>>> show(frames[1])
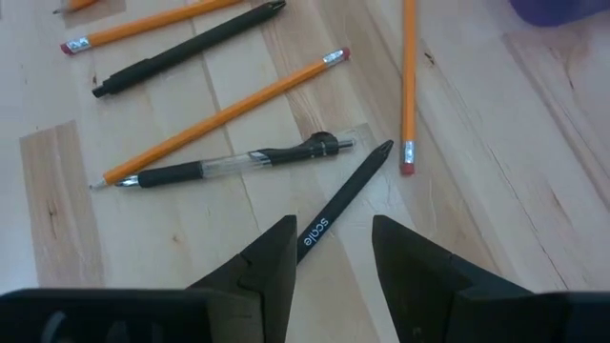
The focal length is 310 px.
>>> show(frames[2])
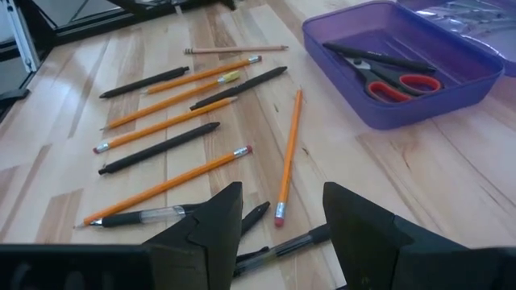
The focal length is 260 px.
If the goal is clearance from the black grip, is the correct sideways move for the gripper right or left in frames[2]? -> Right.
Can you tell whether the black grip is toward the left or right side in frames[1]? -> Left.
